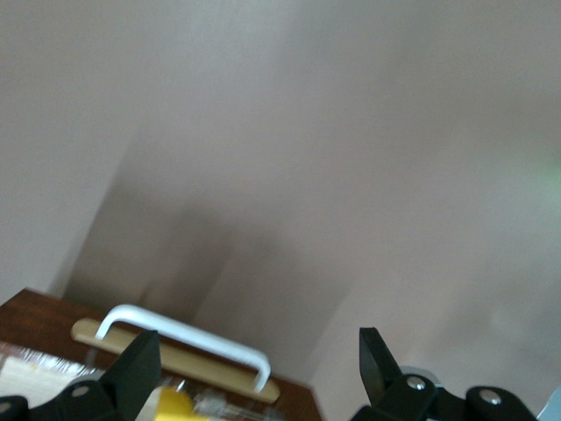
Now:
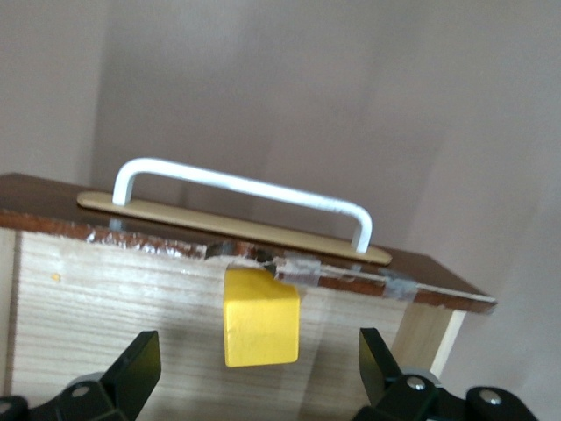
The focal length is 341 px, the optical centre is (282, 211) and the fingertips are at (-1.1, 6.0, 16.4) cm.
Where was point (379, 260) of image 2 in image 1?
[269, 397]
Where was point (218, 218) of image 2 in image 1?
[167, 350]
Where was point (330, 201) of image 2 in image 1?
[244, 353]
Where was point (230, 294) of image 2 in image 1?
[162, 407]
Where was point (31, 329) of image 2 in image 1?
out of view
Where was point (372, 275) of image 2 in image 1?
[258, 414]
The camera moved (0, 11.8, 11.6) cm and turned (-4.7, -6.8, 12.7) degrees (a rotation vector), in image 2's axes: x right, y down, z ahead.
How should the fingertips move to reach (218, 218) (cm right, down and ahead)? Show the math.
Match in image 1: (167, 350)
Lens distortion: small
With the camera's turn undone = (167, 350) rotated by (4.7, 6.8, -12.7) degrees = (241, 331)
Parallax in y = 331 - 218 = 113 px
Pixels from centre = 331 - 211 = 120 px
Depth = (focal length * move down - pixels from centre * move ahead) / parallax = (341 * 11.8 - 120 * 11.6) / 113 = (4023.8 - 1392) / 113 = 2631.8 / 113 = 23.3 cm
Right of the camera = (x - centre x) * depth / focal length = (218 - 282) * 23.3 / 341 = -4.4 cm
Down from the camera = (y - centre y) * depth / focal length = (218 - 211) * 23.3 / 341 = 0.5 cm
Offset = (right, down, depth) - fingertips = (-4.4, 0.5, 23.3) - (-1.1, 6.0, 16.4) = (-3.3, -5.5, 6.9) cm
Between the fingers? no
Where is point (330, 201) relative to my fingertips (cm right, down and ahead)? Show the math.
Match in image 1: (244, 353)
Lens distortion: small
With the camera's turn undone = (244, 353) rotated by (4.7, 6.8, -12.7) degrees = (313, 322)
Parallax in y = 322 - 201 = 121 px
Pixels from centre = 322 - 211 = 111 px
Depth = (focal length * move down - pixels from centre * move ahead) / parallax = (341 * 11.8 - 111 * 11.6) / 121 = (4023.8 - 1287.6) / 121 = 2736.2 / 121 = 22.6 cm
Right of the camera = (x - centre x) * depth / focal length = (330 - 282) * 22.6 / 341 = 3.2 cm
Down from the camera = (y - centre y) * depth / focal length = (201 - 211) * 22.6 / 341 = -0.7 cm
Offset = (right, down, depth) - fingertips = (3.2, -0.7, 22.6) - (-1.1, 6.0, 16.4) = (4.3, -6.7, 6.2) cm
Between the fingers? no
